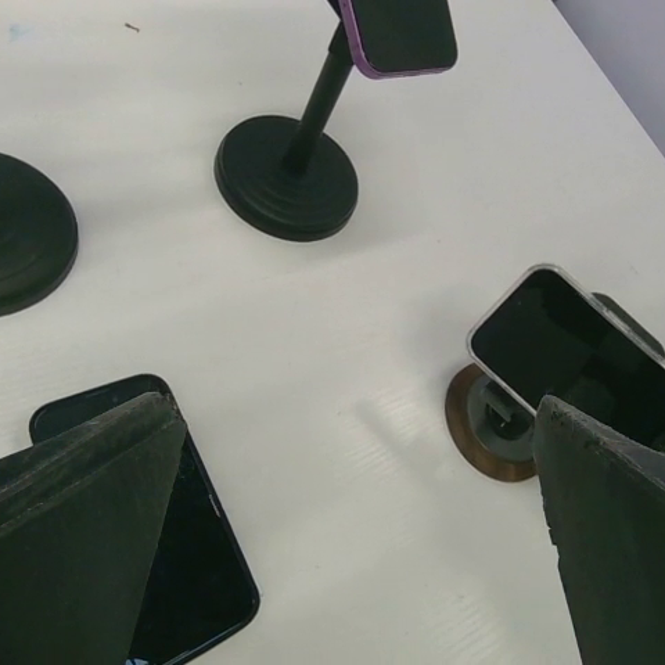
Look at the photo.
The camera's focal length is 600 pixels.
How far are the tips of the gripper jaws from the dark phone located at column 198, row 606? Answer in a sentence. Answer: The distance from the fingertips to the dark phone located at column 198, row 606 is 8.5 inches.
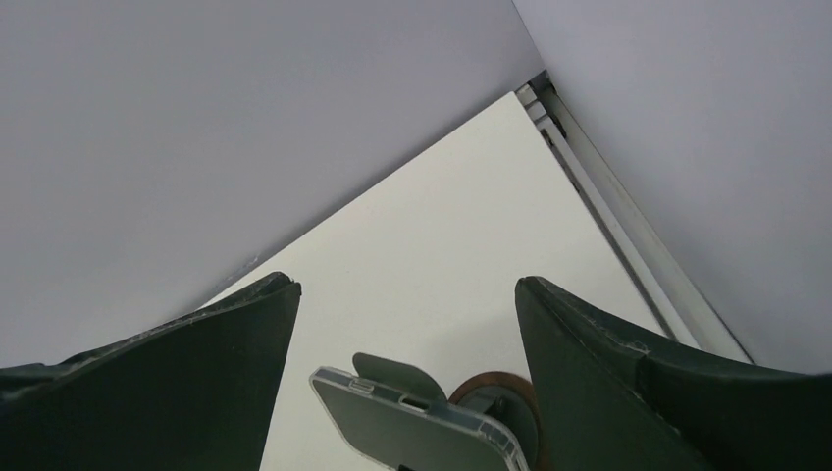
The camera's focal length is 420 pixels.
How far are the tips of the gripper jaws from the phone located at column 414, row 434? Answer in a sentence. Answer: The distance from the fingertips to the phone located at column 414, row 434 is 4.5 inches.
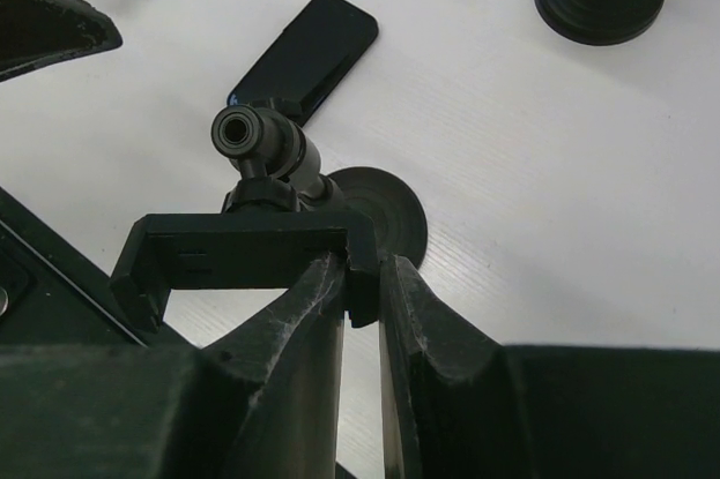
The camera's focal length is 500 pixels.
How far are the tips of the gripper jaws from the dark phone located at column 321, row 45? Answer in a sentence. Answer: The distance from the fingertips to the dark phone located at column 321, row 45 is 13.9 inches.
